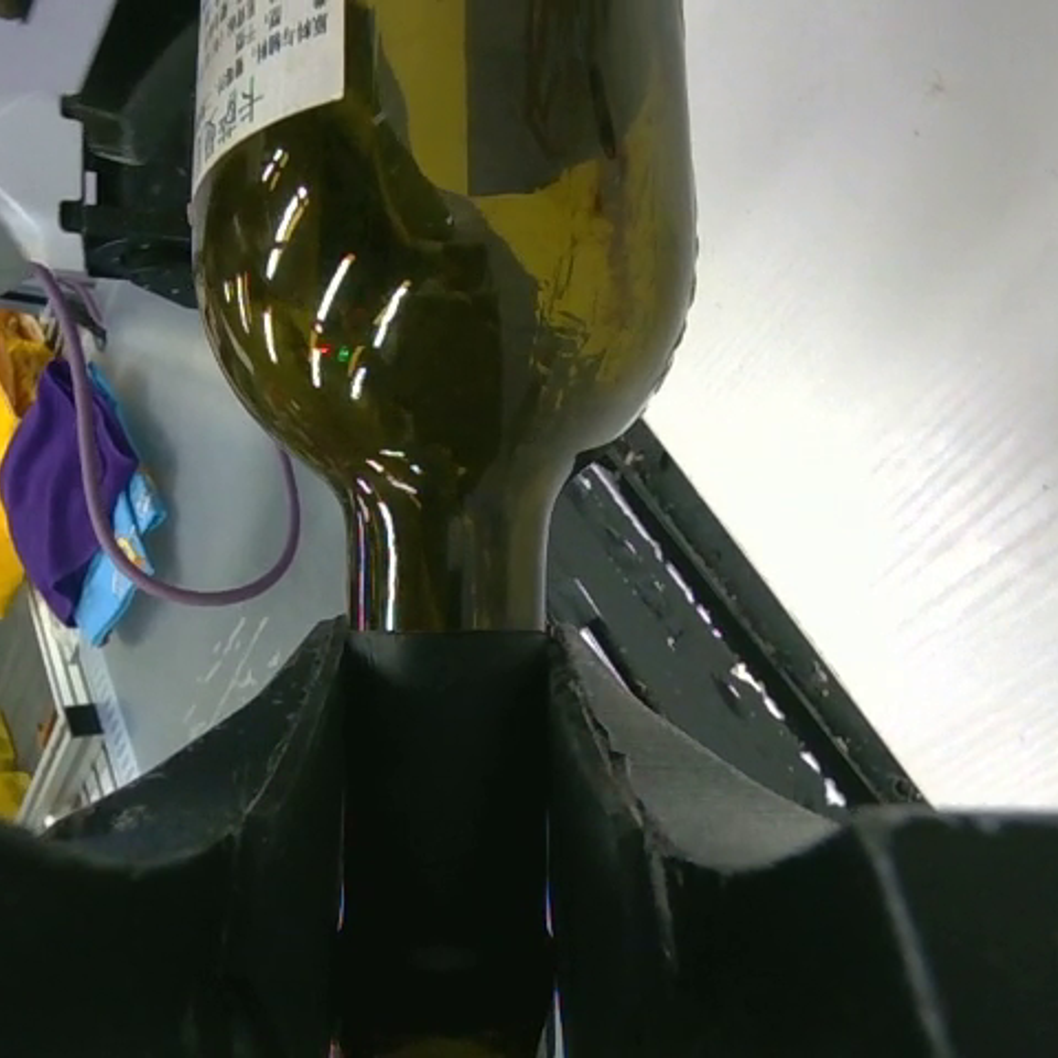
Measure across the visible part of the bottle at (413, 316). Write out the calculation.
Physical size ≈ 6.4 cm
Edge pixels: (203, 316), (684, 316)
Size in pixels = 684 - 203 = 481 px
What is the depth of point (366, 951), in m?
0.12
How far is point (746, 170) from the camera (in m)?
0.33
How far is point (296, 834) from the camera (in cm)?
9.4
